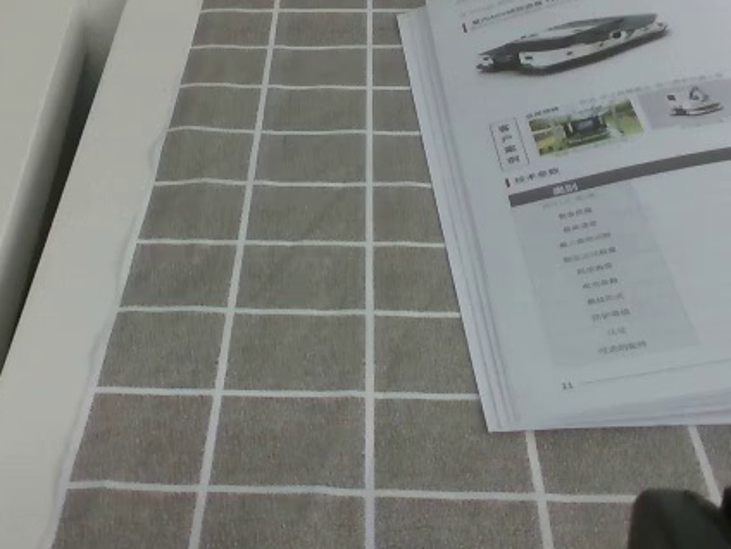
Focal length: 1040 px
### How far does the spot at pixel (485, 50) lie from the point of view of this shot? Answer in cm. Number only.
50.0

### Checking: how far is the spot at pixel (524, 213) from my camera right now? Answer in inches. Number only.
16.0

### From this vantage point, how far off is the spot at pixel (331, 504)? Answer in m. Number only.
0.304

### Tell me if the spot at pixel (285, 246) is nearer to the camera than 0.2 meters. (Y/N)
N

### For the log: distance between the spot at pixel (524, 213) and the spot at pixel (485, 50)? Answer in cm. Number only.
12.4

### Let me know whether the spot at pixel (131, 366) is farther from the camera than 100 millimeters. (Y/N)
Y

